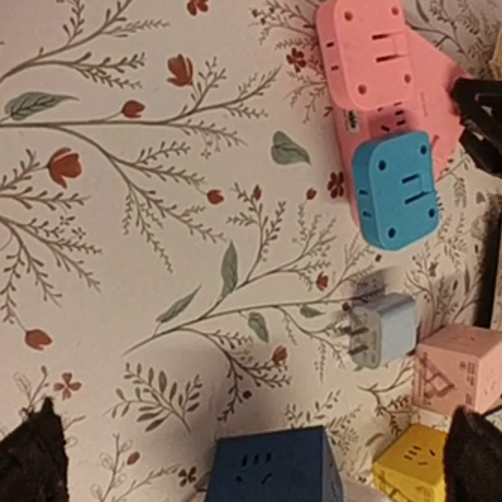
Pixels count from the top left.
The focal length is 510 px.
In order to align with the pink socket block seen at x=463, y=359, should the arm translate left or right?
right
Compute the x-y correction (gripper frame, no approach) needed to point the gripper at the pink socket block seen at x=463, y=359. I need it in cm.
right: 15.7; down: 18.3
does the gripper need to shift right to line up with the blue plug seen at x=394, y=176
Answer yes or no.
yes
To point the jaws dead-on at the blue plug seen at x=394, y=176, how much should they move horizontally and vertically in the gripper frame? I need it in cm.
right: 7.8; down: 3.0
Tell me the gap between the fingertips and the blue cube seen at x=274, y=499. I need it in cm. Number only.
14.8
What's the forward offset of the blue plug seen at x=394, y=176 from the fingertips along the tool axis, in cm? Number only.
19.4
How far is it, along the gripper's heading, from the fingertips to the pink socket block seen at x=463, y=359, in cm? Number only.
19.8
